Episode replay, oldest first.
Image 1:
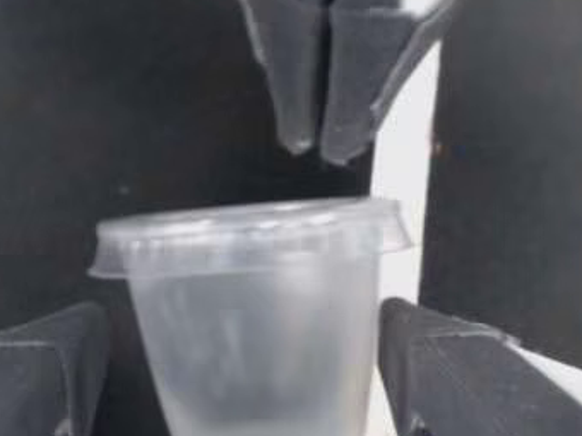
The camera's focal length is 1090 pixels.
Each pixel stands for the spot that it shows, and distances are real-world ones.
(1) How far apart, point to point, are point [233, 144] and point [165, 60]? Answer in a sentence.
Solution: In the real scene, point [233, 144] and point [165, 60] are separated by 0.019m, point to point.
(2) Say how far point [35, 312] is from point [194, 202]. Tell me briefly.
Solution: Measured in 3D, the distance from point [35, 312] to point [194, 202] is 0.031m.
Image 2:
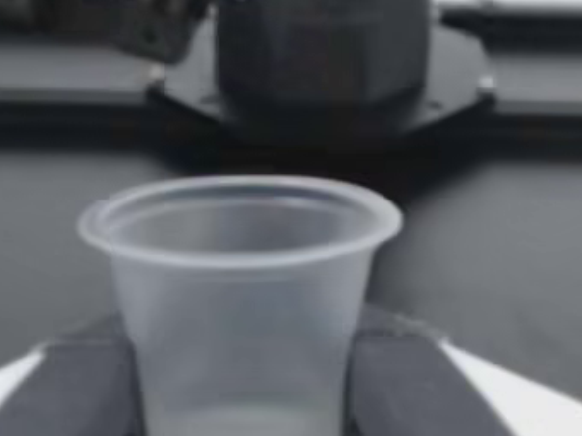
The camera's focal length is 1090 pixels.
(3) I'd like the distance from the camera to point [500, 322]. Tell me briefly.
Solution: The estimated depth of point [500, 322] from the camera is 0.461m.
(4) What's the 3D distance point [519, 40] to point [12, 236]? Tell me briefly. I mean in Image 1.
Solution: The distance from point [519, 40] to point [12, 236] is 0.092m.
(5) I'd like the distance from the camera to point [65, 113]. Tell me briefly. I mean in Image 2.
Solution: The distance between the lens and point [65, 113] is 0.630m.
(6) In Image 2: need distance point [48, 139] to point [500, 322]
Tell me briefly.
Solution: The real-world distance between point [48, 139] and point [500, 322] is approximately 0.288m.
